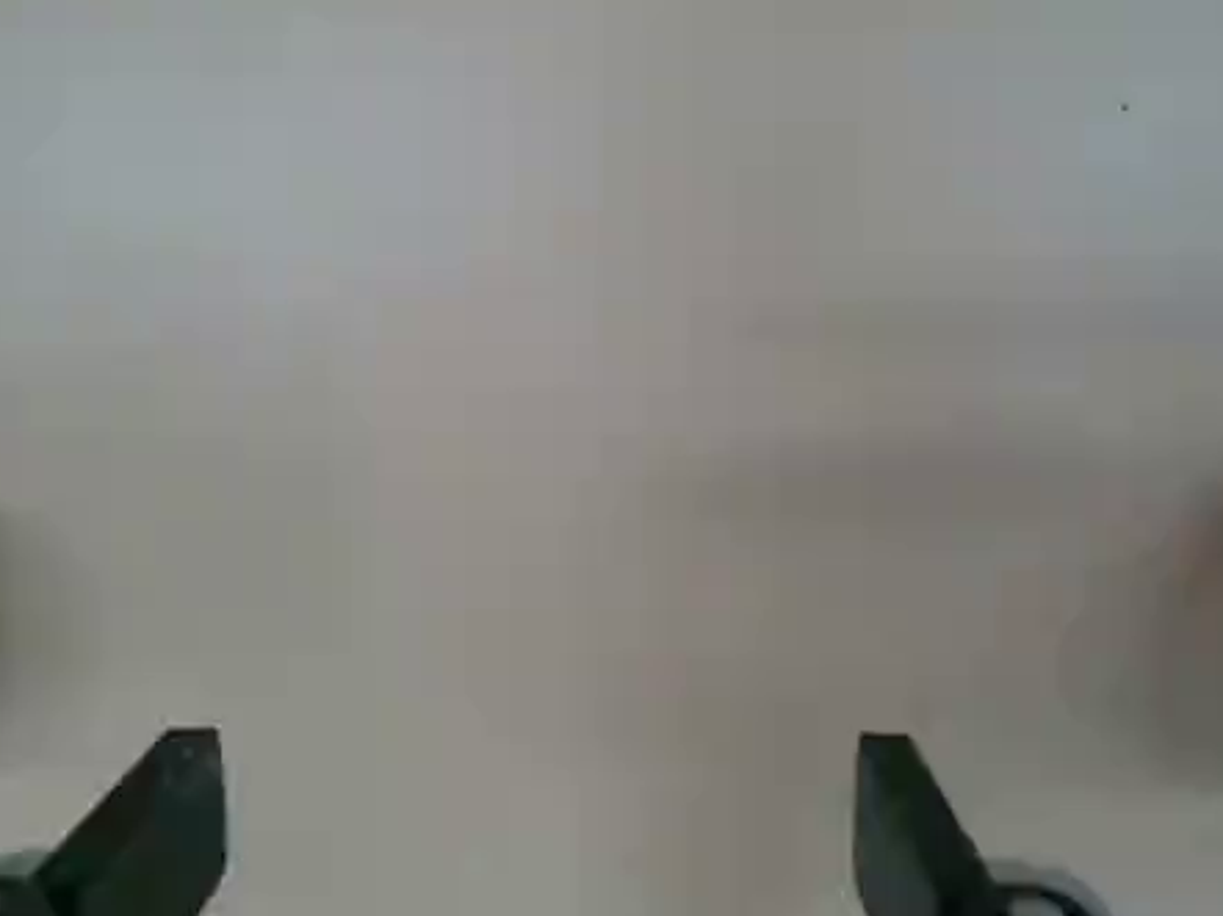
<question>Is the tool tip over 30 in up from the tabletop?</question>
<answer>No.</answer>
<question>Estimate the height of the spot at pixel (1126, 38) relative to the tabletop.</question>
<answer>0.0 in.</answer>
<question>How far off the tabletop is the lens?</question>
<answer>23.9 in.</answer>
